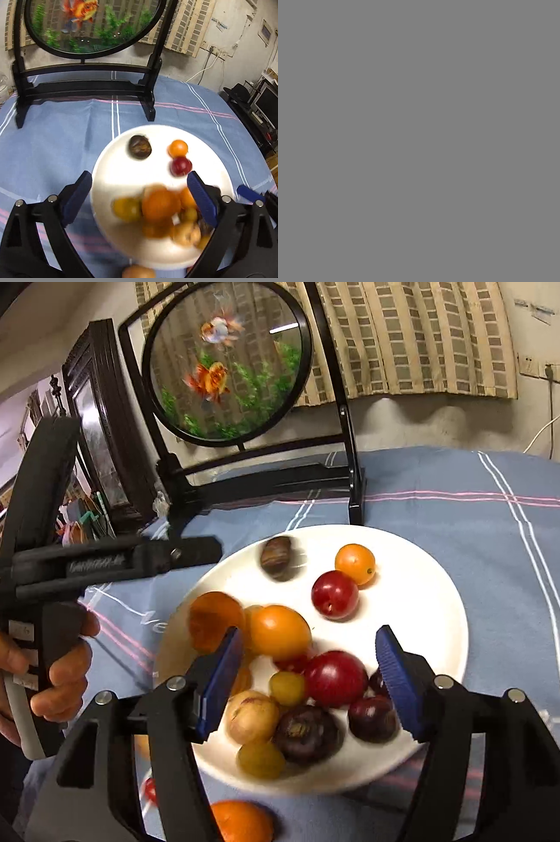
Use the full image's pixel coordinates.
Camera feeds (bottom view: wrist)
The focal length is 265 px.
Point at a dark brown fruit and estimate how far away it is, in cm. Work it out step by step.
Pixel: (276, 558)
Edge pixels: (276, 536), (276, 575)
Apparent size = 575 - 536 = 39 px
True size ≈ 4.2 cm
Distance = focal length · true size / apparent size = 265 · 4.2 / 39 = 28.5 cm
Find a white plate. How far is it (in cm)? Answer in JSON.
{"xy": [422, 593], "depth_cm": 20.2}
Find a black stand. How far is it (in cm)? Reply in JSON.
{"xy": [271, 485], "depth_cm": 41.5}
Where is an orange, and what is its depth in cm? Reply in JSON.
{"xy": [279, 632], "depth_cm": 17.2}
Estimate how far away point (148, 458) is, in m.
1.294
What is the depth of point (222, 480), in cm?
43.7
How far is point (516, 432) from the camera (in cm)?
65.7
